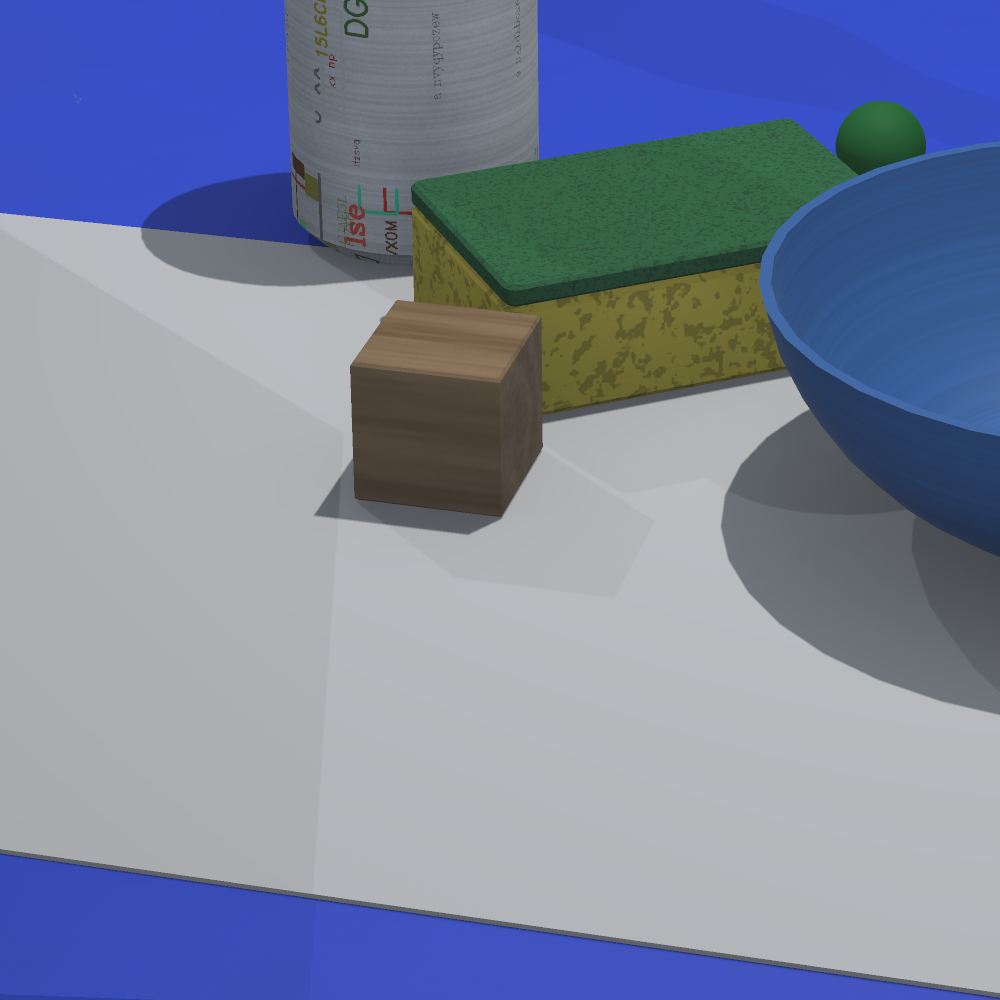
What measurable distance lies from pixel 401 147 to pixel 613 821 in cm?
29.1

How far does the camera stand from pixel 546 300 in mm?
1073

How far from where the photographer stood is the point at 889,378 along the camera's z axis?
1064mm

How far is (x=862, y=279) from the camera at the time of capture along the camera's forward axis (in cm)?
107.0

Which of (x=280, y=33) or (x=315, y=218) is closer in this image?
(x=315, y=218)

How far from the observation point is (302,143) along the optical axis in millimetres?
1168

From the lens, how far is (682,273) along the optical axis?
1084 mm

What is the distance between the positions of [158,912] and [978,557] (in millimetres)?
241

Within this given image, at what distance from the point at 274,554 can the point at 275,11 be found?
0.365 metres

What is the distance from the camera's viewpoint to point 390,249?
1.164 meters

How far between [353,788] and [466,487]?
130 mm

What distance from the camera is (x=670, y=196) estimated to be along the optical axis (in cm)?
111.6

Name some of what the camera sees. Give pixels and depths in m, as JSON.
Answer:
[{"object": "cube", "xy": [447, 407], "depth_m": 1.030}]

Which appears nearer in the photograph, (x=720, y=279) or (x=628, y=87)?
(x=720, y=279)

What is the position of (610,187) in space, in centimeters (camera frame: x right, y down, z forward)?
(3.0, -8.4, 112.2)

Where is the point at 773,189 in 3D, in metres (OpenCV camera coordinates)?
(0.073, -0.083, 1.119)

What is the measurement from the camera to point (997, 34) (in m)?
1.322

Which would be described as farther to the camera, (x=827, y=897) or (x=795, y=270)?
(x=795, y=270)
